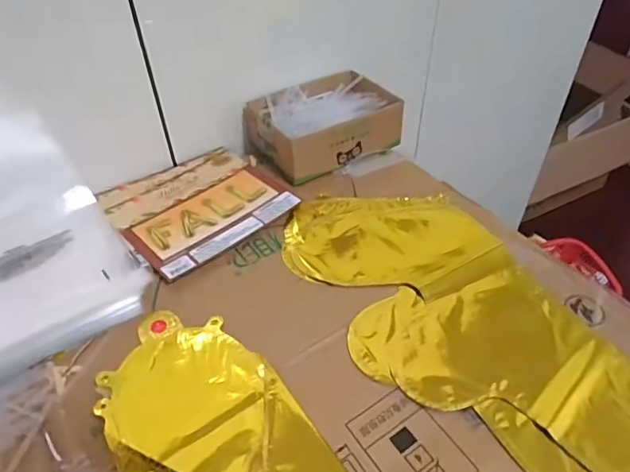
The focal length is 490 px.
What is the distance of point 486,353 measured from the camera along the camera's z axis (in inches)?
17.93

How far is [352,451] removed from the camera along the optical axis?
0.39 meters

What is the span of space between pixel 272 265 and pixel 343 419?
19.5cm

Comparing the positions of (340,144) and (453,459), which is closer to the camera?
(453,459)

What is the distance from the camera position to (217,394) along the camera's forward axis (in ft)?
1.38

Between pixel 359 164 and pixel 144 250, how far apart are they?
1.004 feet

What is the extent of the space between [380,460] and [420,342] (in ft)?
0.39

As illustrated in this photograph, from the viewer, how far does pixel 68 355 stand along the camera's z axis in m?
0.46

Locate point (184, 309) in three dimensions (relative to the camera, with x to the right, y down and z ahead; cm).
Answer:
(-13.4, 7.6, 50.2)

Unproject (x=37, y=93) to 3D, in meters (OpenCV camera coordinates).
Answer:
(-0.335, -0.173, 0.588)

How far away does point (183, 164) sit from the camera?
2.246ft

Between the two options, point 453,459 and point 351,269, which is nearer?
point 453,459

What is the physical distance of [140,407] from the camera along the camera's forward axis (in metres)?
0.41

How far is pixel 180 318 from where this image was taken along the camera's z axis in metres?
0.49

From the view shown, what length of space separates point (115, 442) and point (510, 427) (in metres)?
0.32

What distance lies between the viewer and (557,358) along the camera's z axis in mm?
446

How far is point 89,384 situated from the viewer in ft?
1.44

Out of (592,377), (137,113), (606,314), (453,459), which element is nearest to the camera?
(453,459)

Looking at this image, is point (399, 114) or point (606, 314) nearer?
point (606, 314)

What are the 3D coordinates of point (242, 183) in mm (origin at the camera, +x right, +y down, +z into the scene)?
(-96, -69, 643)

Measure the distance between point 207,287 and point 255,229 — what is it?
9.4cm

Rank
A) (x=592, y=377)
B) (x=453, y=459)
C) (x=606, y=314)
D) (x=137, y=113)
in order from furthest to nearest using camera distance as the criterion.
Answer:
(x=137, y=113) → (x=606, y=314) → (x=592, y=377) → (x=453, y=459)

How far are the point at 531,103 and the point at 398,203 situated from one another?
900mm
